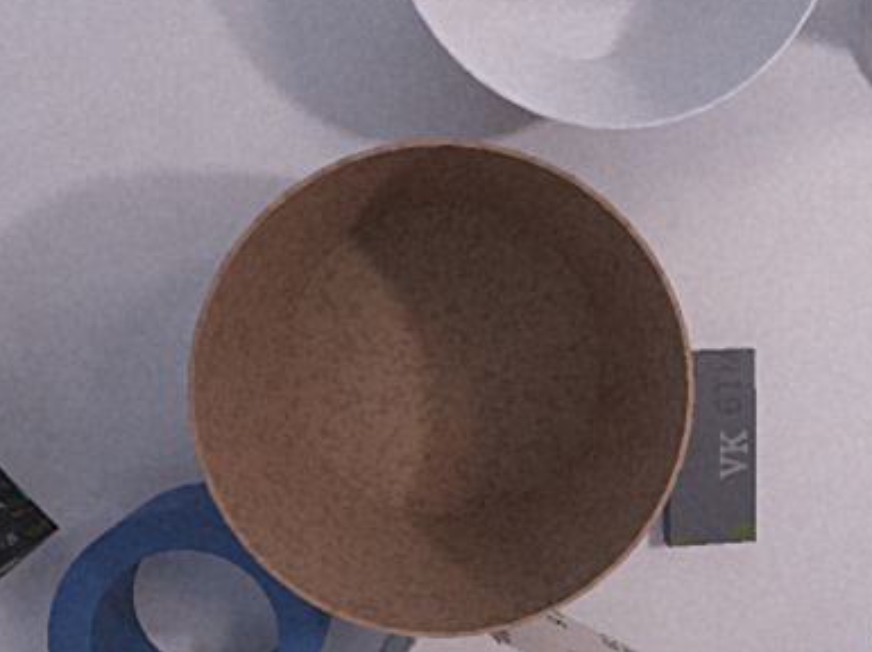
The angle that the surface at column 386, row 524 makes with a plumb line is 9°.
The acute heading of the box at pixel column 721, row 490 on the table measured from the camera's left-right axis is 87°.
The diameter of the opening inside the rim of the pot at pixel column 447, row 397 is 0.163 m.
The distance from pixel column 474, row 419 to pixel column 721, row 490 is 0.121 m.
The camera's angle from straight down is 3°.
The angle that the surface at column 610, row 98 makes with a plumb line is 29°.
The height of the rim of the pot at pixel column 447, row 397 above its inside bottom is 0.110 m.
